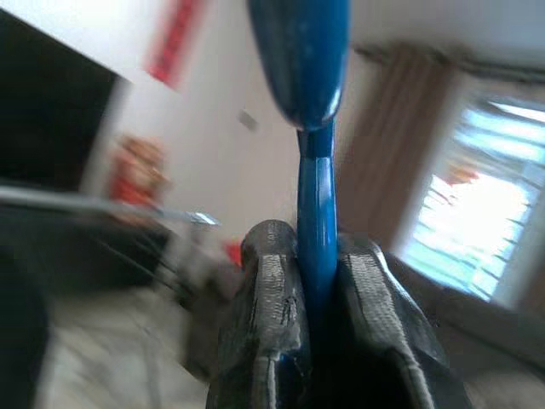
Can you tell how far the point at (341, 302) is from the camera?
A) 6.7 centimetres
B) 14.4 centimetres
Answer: A
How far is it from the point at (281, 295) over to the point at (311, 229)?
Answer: 1.6 centimetres.
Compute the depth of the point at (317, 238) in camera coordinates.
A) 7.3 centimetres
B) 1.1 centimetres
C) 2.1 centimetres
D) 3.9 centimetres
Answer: A
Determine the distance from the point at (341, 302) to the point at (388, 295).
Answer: 0.9 centimetres.
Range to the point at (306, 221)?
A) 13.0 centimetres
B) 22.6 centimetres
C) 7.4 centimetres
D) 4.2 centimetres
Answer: C
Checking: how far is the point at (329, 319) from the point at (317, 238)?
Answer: 1.7 centimetres.
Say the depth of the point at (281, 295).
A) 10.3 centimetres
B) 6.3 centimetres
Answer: B
